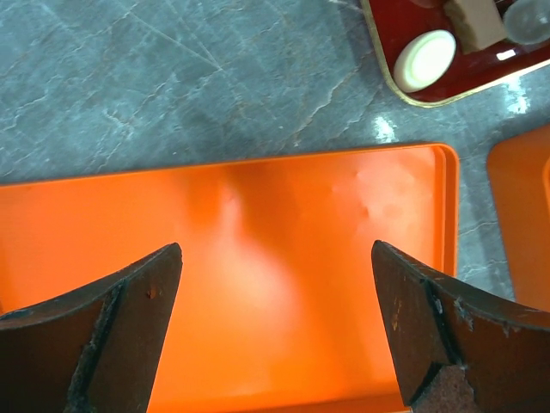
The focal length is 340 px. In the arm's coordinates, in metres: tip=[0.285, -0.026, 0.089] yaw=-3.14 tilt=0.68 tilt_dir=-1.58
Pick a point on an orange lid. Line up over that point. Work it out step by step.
Orange lid: pixel (258, 215)
Where the gripper would land: (276, 211)
Gap right in the picture ~ -0.012 m
Gap up in the picture ~ -0.003 m
Picture right, in the arm's axes = (cos(yaw), sin(yaw)) = (cos(-3.14), sin(-3.14)) = (-1.000, -0.002)
Picture up, in the arm's axes = (-sin(yaw), cos(yaw)) = (0.002, -1.000)
Move = gap right * picture right + gap up * picture up = -0.012 * (-1.000, -0.002) + (-0.003) * (0.002, -1.000) = (0.012, 0.003) m
Goal = tip + move = (0.285, -0.026) + (0.012, 0.003) = (0.297, -0.023) m
Distance to move = sqrt(0.012**2 + 0.003**2) = 0.012 m
Lined up before the move (within 0.02 m)? 0.012 < 0.02, so yes
